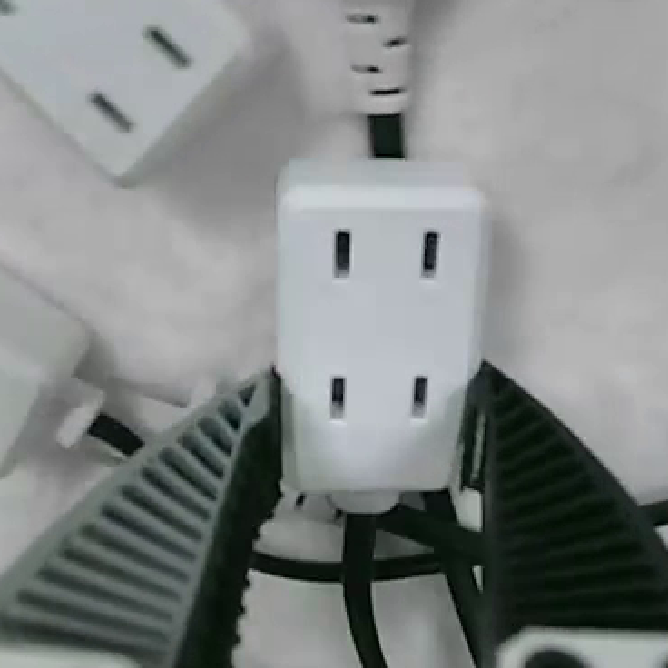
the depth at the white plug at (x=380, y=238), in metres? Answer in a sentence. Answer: In this image, the depth of the white plug at (x=380, y=238) is roughly 0.113 metres.
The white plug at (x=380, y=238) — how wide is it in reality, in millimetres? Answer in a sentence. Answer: The real-world width of the white plug at (x=380, y=238) is close to 29 millimetres.
